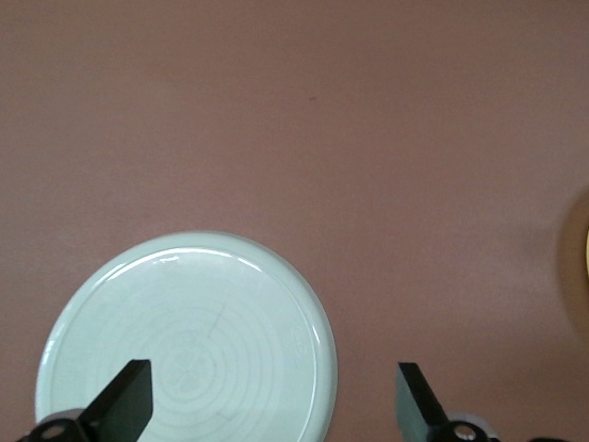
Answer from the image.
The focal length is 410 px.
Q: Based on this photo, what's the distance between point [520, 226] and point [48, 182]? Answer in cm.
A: Around 34.3 centimetres.
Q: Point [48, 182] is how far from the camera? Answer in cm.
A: Somewhere near 29.3 centimetres.
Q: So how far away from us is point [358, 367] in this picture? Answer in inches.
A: 10.4 inches.
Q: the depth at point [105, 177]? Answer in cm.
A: Depth: 29.7 centimetres.
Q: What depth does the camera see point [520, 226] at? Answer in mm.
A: Depth: 302 millimetres.
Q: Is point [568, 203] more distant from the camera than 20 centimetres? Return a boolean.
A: true
